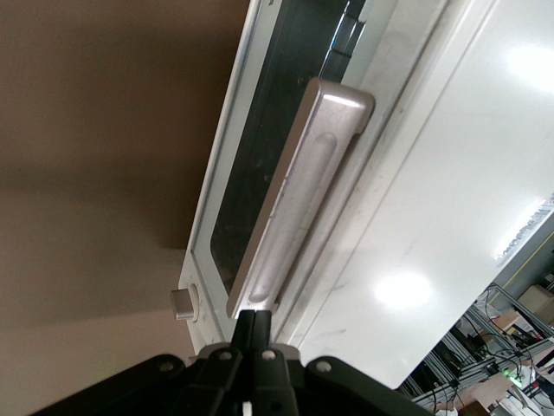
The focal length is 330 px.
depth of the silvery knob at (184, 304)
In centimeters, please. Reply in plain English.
The estimated depth of the silvery knob at (184, 304) from the camera is 31.9 centimeters.
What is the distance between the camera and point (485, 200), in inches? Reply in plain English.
From the viewpoint of this photo, point (485, 200) is 7.5 inches away.
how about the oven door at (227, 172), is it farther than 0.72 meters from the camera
nope
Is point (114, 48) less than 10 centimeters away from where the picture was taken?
nope
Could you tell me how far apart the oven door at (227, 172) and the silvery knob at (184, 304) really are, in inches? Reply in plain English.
Measured in 3D, the distance from the oven door at (227, 172) to the silvery knob at (184, 304) is 5.3 inches.
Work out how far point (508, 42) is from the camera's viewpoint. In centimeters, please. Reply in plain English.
The depth of point (508, 42) is 12.3 centimeters.
